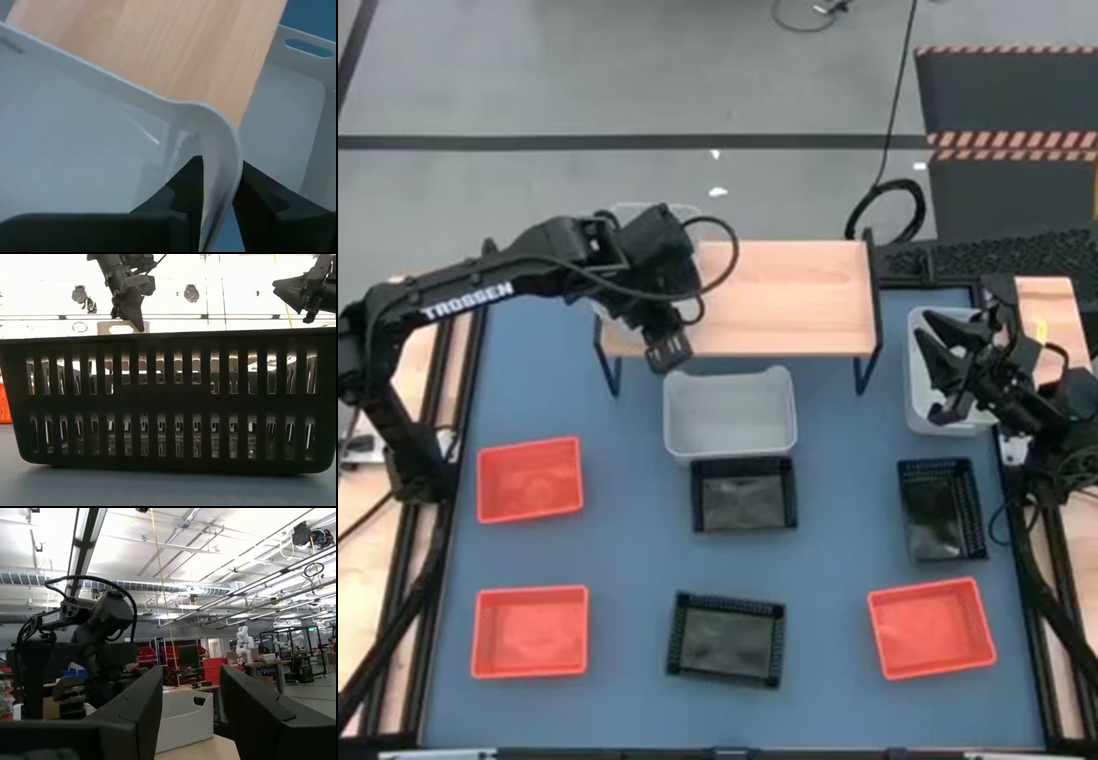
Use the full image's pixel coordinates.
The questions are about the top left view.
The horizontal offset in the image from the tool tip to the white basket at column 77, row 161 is 9.8 cm left.
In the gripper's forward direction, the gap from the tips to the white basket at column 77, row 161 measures 4.8 cm.
